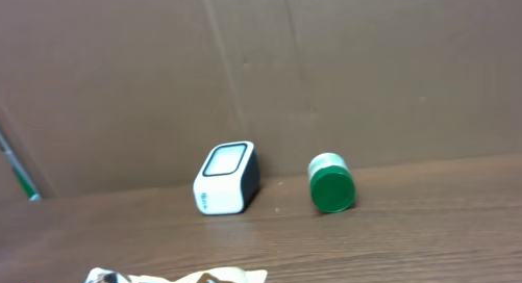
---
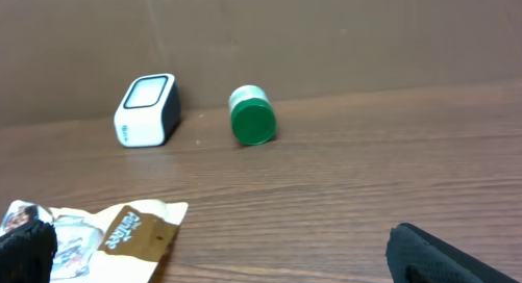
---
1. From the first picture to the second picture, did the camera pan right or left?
right
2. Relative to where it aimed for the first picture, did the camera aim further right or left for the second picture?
right
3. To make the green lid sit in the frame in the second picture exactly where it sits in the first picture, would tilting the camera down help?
no
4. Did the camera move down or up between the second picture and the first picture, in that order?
up
